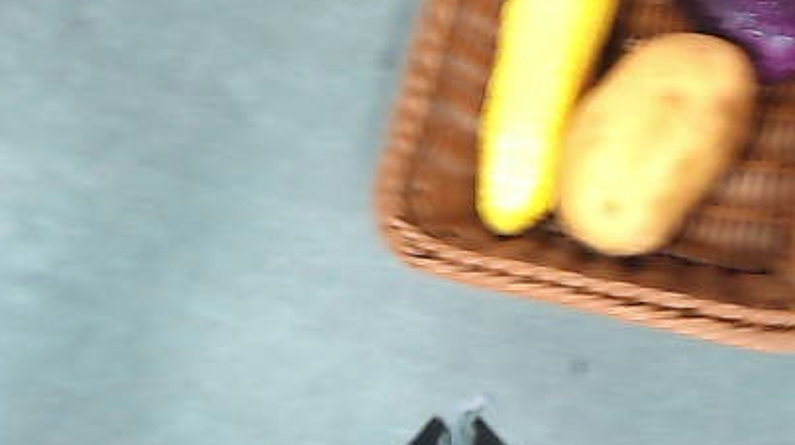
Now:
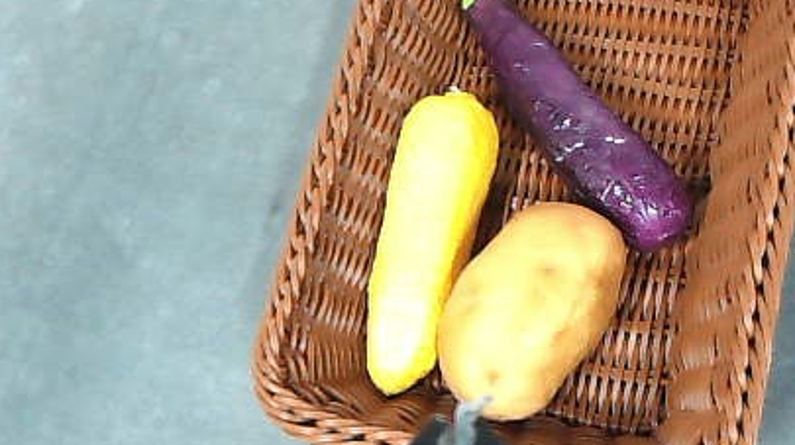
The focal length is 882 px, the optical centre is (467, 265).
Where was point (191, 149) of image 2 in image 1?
[304, 8]
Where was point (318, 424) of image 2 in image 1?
[439, 255]
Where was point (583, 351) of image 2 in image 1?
[709, 183]
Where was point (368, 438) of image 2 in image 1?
[486, 268]
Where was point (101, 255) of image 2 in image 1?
[221, 113]
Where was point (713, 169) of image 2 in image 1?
out of view
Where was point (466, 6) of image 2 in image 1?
out of view
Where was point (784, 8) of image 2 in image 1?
out of view
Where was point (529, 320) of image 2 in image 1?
[652, 147]
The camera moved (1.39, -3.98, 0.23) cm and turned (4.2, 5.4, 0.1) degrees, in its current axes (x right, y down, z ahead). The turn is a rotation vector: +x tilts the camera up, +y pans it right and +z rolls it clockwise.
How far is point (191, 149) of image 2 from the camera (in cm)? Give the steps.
Same point in image 1: (304, 8)
Lens distortion: small
Without the rotation = (304, 8) rotated by (-4.2, -5.4, -0.1) degrees = (220, 72)
Disparity in y = 72 − 149 = -77 px
Pixels from centre = 72 − 265 = -193 px
Depth = (focal length × move down − pixels from centre × move ahead) ÷ disparity = (882 × (-3.98) − (-193) × 0.23) ÷ (-77) = (-3510.36 − (-44.39)) ÷ (-77) = -3465.97 ÷ (-77) = 45.0 cm
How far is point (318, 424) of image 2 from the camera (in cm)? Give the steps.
Same point in image 1: (439, 255)
Lens distortion: small
Without the rotation = (439, 255) rotated by (-4.2, -5.4, -0.1) degrees = (355, 320)
Disparity in y = 320 − 424 = -104 px
Pixels from centre = 320 − 265 = 55 px
Depth = (focal length × move down − pixels from centre × move ahead) ÷ disparity = (882 × (-3.98) − 55 × 0.23) ÷ (-104) = (-3510.36 − 12.65) ÷ (-104) = -3523.01 ÷ (-104) = 33.9 cm
